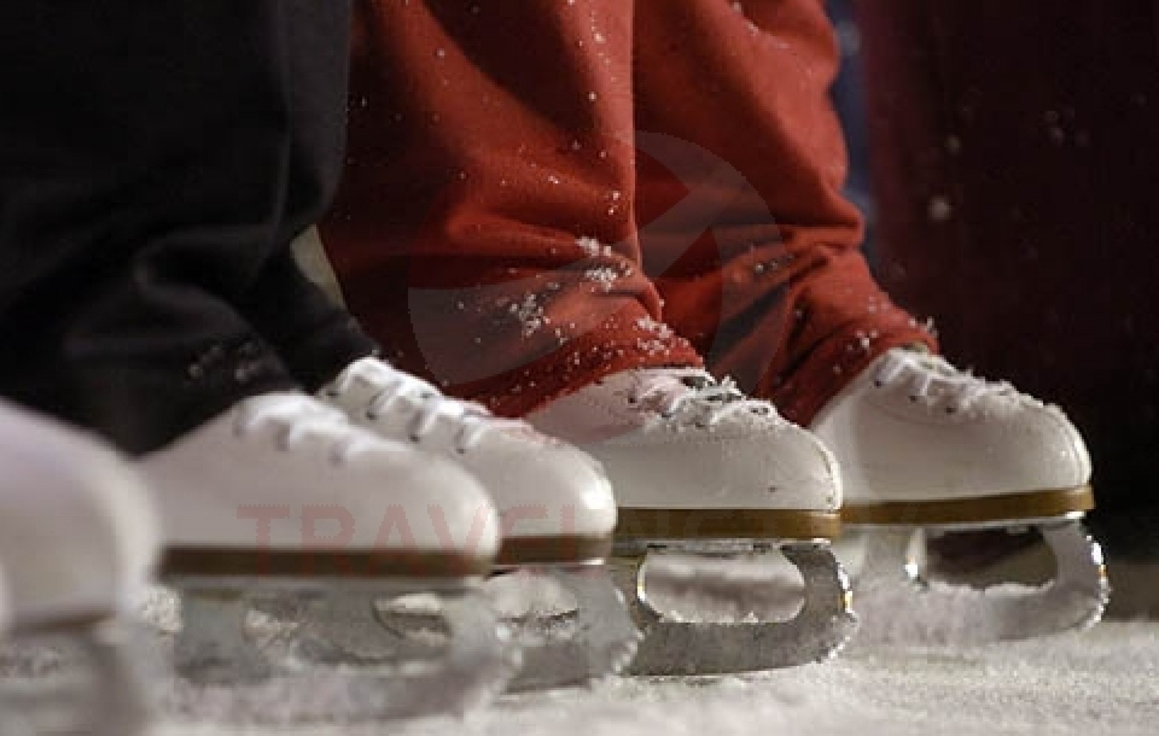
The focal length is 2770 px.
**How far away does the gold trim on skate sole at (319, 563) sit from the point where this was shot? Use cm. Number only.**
116.9

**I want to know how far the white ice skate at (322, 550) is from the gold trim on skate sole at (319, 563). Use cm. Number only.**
0.6

